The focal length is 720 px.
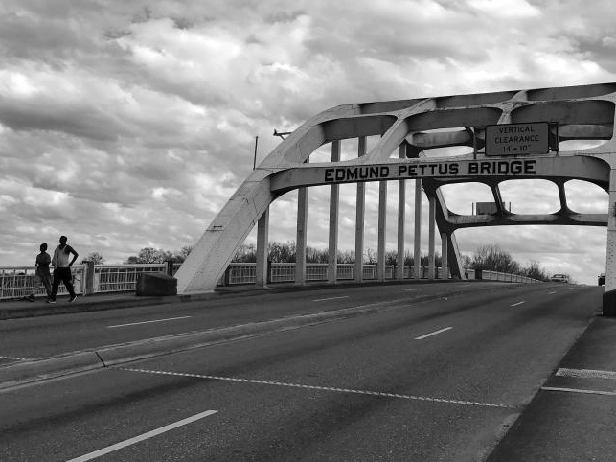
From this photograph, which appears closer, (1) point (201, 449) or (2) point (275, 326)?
(1) point (201, 449)

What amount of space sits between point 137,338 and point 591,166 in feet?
65.1

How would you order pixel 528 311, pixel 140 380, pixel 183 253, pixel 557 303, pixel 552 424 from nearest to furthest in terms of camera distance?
1. pixel 552 424
2. pixel 140 380
3. pixel 528 311
4. pixel 557 303
5. pixel 183 253

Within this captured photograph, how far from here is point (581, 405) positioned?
9435 millimetres

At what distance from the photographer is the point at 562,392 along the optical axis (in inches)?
406

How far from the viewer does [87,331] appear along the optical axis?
15.5 m

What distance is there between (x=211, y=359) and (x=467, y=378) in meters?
4.14

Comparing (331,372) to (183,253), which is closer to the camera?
(331,372)

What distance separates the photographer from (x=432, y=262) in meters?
62.3

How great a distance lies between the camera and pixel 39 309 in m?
19.3

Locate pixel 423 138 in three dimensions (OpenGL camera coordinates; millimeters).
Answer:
(7611, 6101, -47772)

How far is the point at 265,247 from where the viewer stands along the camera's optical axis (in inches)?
1382

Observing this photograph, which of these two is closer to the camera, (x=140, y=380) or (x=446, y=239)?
(x=140, y=380)

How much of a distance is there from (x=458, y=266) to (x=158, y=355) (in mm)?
66150

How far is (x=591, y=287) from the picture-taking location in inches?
2393

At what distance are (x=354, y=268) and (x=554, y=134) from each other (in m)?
20.7

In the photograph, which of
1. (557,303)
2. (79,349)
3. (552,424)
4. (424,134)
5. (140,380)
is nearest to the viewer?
(552,424)

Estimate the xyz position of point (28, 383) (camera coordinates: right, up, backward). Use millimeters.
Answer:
(-3778, -2066, -9479)

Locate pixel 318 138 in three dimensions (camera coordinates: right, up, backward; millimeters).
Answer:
(522, 4728, -36693)

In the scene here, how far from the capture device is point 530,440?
24.7ft

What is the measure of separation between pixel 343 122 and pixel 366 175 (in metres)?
7.05

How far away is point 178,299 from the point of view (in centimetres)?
2623

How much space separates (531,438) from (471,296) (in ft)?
86.2
